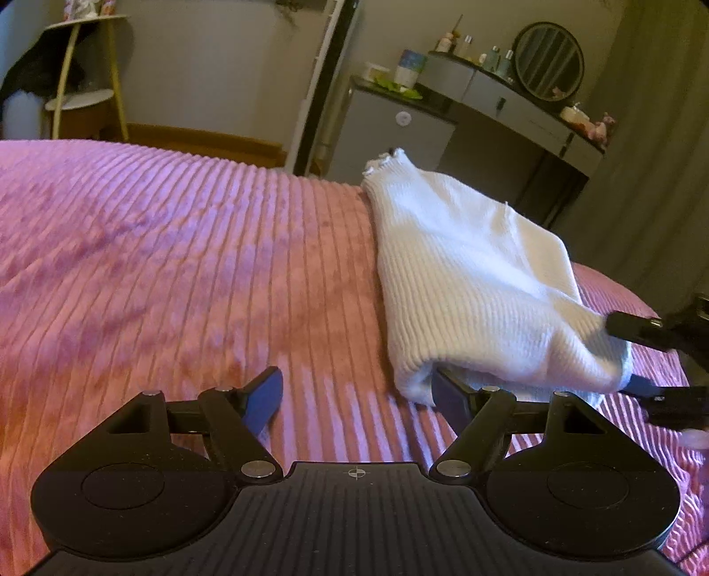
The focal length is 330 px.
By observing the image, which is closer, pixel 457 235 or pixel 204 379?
pixel 204 379

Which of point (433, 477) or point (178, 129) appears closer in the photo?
point (433, 477)

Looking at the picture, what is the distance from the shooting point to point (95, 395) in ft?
0.405

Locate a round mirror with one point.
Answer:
[550, 61]

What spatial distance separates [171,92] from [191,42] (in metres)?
0.282

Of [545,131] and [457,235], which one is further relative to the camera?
[545,131]

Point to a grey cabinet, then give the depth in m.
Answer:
(390, 132), 1.111 m

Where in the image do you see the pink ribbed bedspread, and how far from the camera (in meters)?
(177,265), 0.199 meters

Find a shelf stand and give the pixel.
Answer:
[83, 99]

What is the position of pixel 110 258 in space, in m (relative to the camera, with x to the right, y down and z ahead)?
(-0.170, -0.026, 0.182)

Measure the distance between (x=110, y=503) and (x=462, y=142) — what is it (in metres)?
1.780

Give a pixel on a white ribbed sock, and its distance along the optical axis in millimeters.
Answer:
(469, 275), 203 millimeters

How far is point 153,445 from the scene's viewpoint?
60 mm

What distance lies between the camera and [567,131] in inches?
42.35

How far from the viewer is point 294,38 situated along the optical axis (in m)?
1.173

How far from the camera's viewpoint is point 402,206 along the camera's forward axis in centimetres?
28.7

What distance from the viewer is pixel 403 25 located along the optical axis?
108.8 centimetres

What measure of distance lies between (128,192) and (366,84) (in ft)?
3.703

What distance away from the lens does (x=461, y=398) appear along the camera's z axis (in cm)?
11.5

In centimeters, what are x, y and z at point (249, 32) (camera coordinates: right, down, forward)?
(-49.9, -121.0, 111.6)

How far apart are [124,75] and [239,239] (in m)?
1.763

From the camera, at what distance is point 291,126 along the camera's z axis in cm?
148.4
